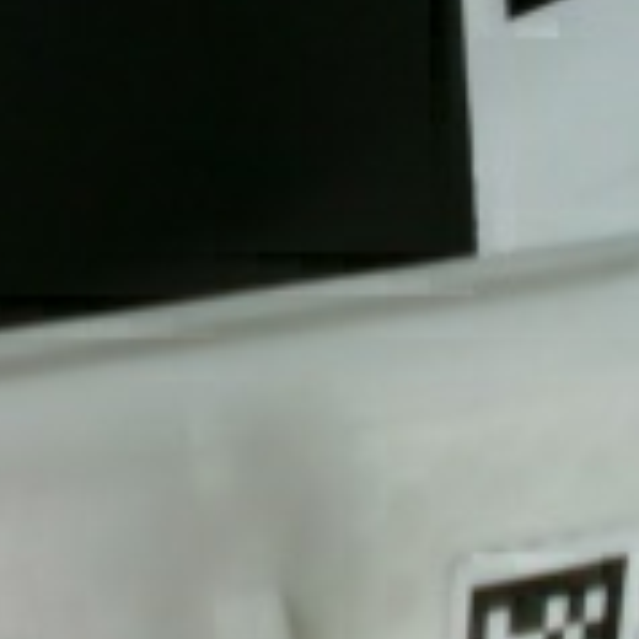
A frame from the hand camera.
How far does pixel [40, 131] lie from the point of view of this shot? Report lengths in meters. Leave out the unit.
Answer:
0.155
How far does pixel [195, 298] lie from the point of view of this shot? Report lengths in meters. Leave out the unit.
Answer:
0.171
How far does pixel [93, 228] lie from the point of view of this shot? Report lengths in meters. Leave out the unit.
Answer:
0.161
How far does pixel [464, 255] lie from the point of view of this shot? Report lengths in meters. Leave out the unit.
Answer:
0.198
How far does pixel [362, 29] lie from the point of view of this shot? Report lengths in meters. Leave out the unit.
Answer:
0.182
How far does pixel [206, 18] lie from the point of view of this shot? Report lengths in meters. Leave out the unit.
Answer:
0.167
